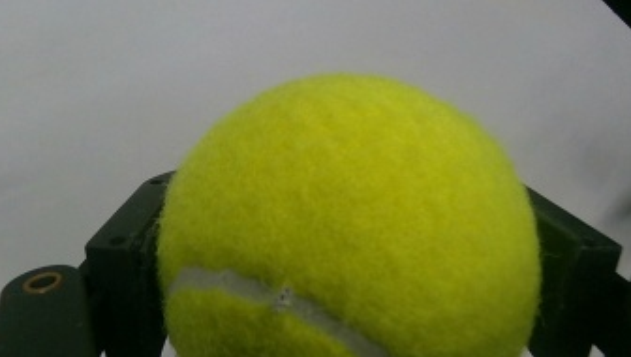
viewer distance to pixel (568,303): 8 cm
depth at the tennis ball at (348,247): 5 cm
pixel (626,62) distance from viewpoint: 41 cm
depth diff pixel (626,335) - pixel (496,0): -31 cm
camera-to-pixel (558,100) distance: 36 cm
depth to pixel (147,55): 24 cm
